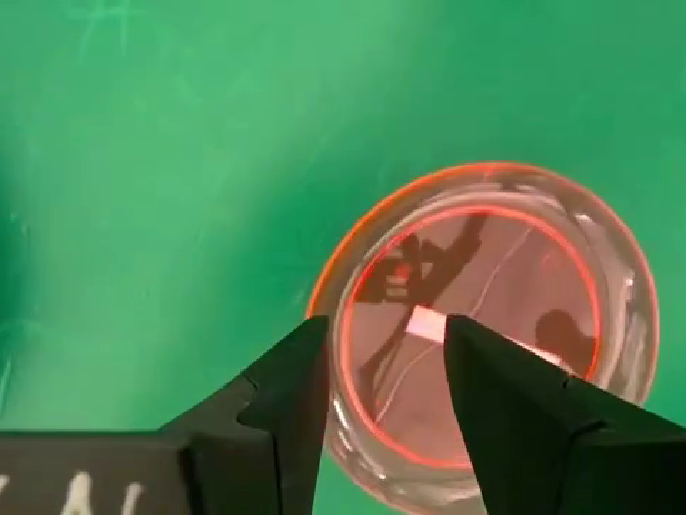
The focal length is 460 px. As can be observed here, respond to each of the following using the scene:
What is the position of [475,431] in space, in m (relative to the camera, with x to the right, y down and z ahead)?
(0.025, 0.033, 0.088)

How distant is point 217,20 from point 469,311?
157mm

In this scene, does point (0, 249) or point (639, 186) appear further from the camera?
point (639, 186)

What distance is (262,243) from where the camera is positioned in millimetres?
191

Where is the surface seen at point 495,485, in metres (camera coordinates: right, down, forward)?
(0.027, 0.040, 0.080)

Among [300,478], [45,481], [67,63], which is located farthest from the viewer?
[67,63]

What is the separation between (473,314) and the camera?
203 mm

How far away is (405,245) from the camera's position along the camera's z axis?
0.197m

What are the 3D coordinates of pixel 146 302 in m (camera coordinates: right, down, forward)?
(-0.080, 0.018, 0.188)

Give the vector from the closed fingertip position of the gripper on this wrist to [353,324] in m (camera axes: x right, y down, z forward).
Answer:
(-0.006, 0.008, 0.088)

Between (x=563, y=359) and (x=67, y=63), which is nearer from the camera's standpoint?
(x=67, y=63)

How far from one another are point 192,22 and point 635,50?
0.186 metres

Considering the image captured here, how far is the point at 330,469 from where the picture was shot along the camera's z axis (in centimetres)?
20.6

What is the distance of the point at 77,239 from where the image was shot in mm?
183

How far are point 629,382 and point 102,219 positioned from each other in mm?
243

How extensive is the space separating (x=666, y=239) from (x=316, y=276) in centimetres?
16.2

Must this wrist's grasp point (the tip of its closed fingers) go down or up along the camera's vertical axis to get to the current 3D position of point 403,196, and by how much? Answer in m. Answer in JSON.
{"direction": "up", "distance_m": 0.046}

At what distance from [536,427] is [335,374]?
0.458 ft

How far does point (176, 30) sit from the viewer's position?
7.01 inches

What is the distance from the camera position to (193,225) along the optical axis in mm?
187

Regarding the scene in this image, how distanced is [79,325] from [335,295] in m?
0.105

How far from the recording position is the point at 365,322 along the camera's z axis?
198mm

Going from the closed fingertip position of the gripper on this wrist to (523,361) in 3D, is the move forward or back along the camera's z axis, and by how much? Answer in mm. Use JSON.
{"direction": "back", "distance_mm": 30}

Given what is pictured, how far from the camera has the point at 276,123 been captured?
0.186 meters

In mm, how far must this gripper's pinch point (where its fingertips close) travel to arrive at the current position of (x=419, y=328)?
95

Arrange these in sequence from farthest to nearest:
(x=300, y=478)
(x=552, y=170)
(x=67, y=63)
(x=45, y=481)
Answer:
(x=552, y=170) → (x=67, y=63) → (x=300, y=478) → (x=45, y=481)

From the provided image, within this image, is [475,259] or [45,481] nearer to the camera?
[45,481]
